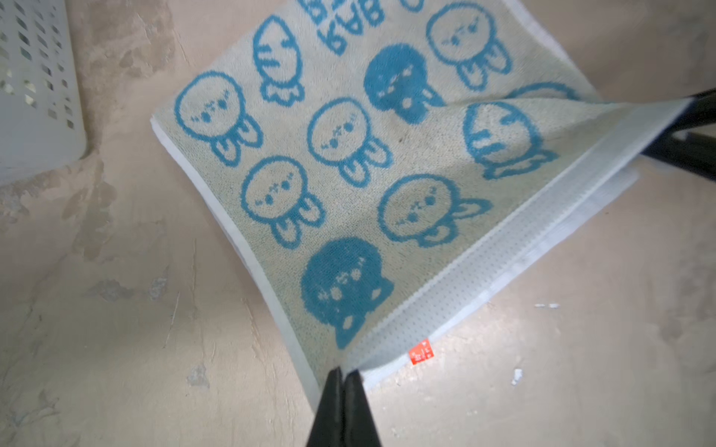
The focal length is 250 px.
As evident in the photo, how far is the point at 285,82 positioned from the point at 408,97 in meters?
0.091

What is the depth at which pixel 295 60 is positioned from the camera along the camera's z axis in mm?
188

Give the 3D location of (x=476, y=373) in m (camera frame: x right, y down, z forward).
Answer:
(0.091, 0.102, 0.173)

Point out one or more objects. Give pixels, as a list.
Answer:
- red tag [421,351]

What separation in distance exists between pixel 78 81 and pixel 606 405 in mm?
460

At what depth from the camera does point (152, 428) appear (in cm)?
18.4

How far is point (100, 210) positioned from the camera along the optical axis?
201 mm

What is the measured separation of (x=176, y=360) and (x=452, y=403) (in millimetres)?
200

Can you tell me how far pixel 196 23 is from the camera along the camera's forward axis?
0.686 feet

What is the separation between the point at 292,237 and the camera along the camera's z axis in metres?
0.171

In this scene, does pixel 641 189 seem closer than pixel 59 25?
Yes

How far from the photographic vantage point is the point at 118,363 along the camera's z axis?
0.190 m

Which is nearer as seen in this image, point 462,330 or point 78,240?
point 462,330

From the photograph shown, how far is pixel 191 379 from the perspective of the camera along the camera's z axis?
0.185m

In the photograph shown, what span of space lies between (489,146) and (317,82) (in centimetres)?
12.7

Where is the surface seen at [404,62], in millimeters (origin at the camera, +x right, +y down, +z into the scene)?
(44, -106, 184)

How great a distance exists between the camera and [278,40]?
0.187 meters

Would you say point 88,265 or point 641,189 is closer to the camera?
point 641,189
